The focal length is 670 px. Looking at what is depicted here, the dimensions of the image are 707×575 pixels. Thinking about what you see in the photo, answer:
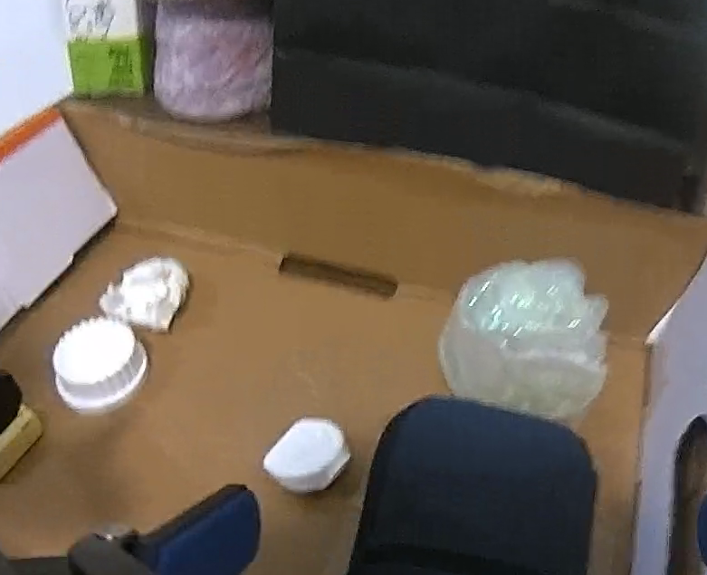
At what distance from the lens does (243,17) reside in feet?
1.415

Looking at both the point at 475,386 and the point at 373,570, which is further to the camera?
the point at 475,386

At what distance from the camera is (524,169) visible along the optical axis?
0.372m

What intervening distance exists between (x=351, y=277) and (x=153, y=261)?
0.311 ft

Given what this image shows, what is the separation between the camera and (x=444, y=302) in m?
0.307

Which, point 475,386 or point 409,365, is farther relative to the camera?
point 409,365

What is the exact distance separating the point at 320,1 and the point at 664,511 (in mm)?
327

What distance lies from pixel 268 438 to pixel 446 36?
0.776 feet

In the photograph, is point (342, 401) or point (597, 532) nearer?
point (597, 532)

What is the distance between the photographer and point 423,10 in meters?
0.352

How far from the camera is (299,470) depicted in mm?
224

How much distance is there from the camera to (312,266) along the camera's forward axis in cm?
32.8

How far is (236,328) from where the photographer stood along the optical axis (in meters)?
0.296

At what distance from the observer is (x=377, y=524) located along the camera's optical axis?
187 mm

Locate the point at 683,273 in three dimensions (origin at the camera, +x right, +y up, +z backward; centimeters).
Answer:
(13.4, 0.7, -25.3)

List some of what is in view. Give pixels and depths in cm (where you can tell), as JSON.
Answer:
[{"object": "ribbed white cap", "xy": [98, 365], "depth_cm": 25.9}, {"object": "small white case", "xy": [306, 455], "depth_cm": 22.8}, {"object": "dark blue pouch", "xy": [476, 522], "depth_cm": 18.4}, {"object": "open cardboard box", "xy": [318, 313], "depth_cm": 30.3}, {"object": "yellowish block", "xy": [3, 445]}, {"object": "crumpled white paper ball", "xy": [148, 292], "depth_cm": 29.0}]

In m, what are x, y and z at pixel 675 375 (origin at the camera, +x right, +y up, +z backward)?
(0.121, -0.033, -0.232)

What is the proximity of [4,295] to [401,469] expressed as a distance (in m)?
0.209
